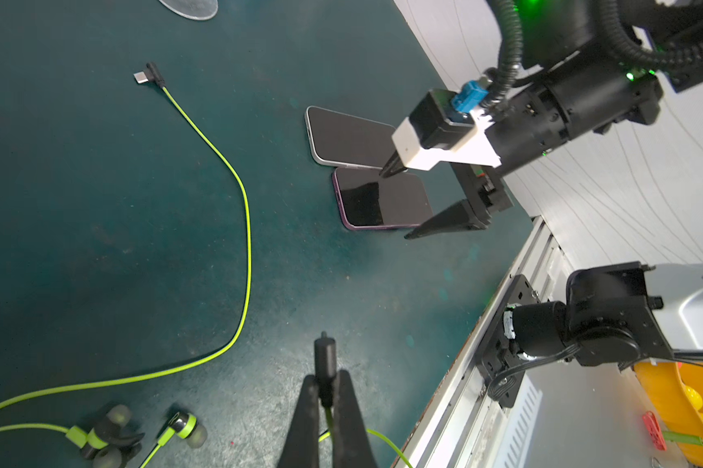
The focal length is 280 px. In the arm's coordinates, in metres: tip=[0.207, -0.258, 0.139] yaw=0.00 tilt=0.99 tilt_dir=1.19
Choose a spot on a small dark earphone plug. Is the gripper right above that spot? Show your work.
Small dark earphone plug: at (184, 427)
Where the gripper would land: (230, 379)
Offset right in the image ≈ -0.027 m
Offset up in the image ≈ -0.024 m
Image right, in the arm's axes = (cos(yaw), sin(yaw)) = (cos(0.00), sin(0.00)) = (1.000, 0.000)
Image up, in the arm's axes = (-sin(yaw), cos(yaw)) = (0.000, 1.000)
Move = offset right × image right + offset up × image up = -0.027 × (1.000, 0.000) + (-0.024) × (0.000, 1.000) = (-0.027, -0.024) m
Goal = tip + move = (0.207, -0.258) + (-0.027, -0.024) = (0.180, -0.282) m
Distance to move = √((-0.027)² + (-0.024)²) = 0.036 m
Lined up (within 0.02 m)? 0.036 ≥ 0.02, so no
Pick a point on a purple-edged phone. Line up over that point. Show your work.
Purple-edged phone: at (380, 203)
Where the gripper would land: (230, 379)
Offset right in the image ≈ 0.155 m
Offset up in the image ≈ 0.179 m
Image right, in the arm's axes = (cos(yaw), sin(yaw)) = (cos(0.00), sin(0.00)) = (1.000, 0.000)
Image up, in the arm's axes = (-sin(yaw), cos(yaw)) = (0.000, 1.000)
Move = offset right × image right + offset up × image up = 0.155 × (1.000, 0.000) + 0.179 × (0.000, 1.000) = (0.155, 0.179) m
Goal = tip + move = (0.207, -0.258) + (0.155, 0.179) = (0.362, -0.079) m
Distance to move = √(0.155² + 0.179²) = 0.237 m
Lined up to begin with (within 0.02 m)? 0.237 ≥ 0.02, so no
